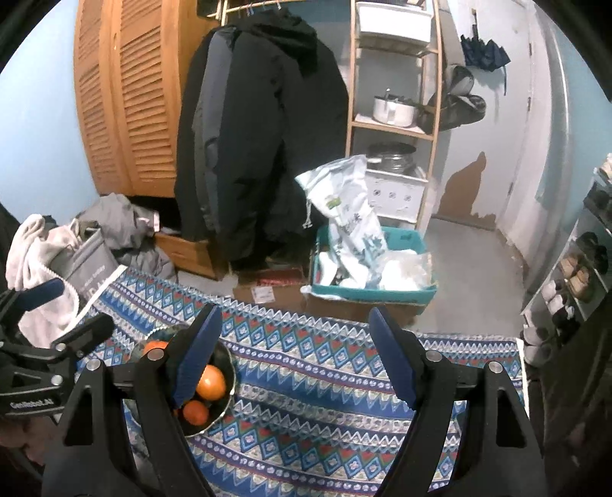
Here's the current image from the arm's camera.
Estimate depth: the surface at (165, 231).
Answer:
The estimated depth of the surface at (165, 231) from the camera is 39.7 inches.
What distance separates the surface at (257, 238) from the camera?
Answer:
The estimated depth of the surface at (257, 238) from the camera is 30.3 inches.
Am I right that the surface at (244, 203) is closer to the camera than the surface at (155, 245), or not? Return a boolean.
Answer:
true
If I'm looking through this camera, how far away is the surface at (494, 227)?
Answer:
The surface at (494, 227) lies at roughly 54.6 inches from the camera.
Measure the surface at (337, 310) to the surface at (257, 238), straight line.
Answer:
Taking depth into account, the surface at (337, 310) and the surface at (257, 238) are 13.5 inches apart.
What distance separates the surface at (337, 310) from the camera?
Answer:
The surface at (337, 310) has a depth from the camera of 25.0 inches.
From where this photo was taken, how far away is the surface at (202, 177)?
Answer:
The camera is separated from the surface at (202, 177) by 24.5 inches.
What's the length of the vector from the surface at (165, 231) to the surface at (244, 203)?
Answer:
The distance from the surface at (165, 231) to the surface at (244, 203) is 24.5 inches.
